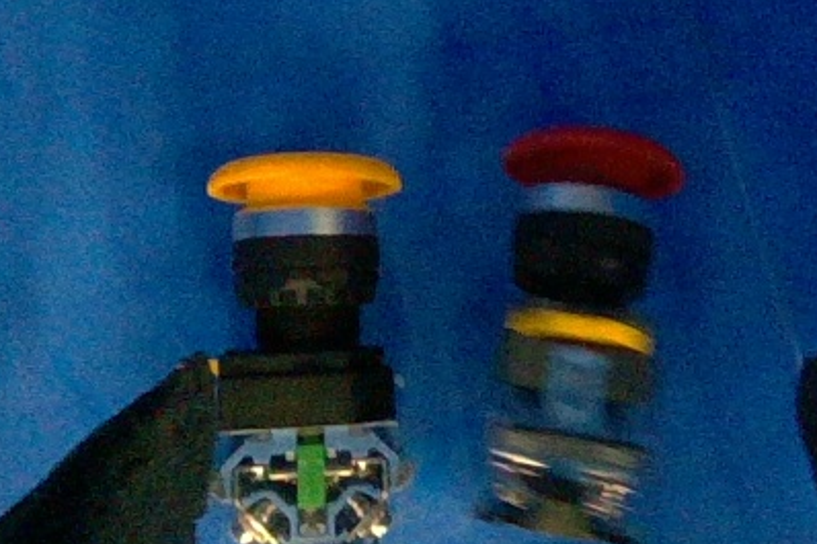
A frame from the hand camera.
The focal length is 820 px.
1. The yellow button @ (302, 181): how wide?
11 millimetres
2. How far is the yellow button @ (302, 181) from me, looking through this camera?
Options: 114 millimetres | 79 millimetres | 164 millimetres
164 millimetres
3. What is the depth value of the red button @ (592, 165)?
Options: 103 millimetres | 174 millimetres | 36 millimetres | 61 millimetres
174 millimetres
